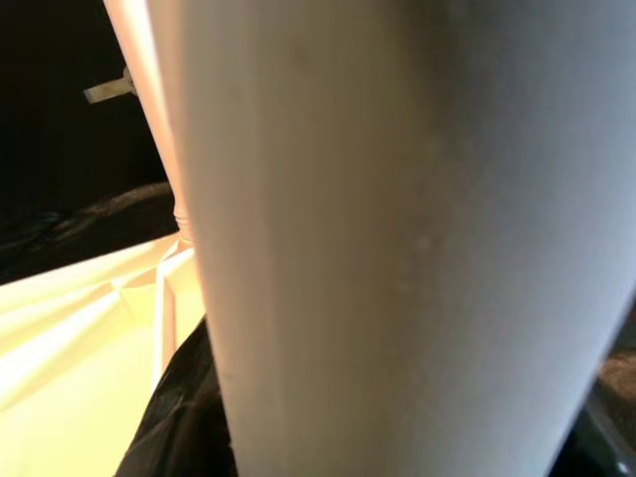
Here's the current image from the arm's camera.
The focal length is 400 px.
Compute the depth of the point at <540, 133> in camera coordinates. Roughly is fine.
4 centimeters

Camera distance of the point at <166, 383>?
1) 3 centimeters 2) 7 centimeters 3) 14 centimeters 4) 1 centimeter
2

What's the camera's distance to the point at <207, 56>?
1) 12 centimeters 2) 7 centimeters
2

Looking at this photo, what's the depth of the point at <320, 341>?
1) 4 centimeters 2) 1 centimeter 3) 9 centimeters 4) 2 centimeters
1

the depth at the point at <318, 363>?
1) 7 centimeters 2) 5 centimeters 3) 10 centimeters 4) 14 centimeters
2

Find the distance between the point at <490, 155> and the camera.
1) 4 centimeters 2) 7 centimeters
1

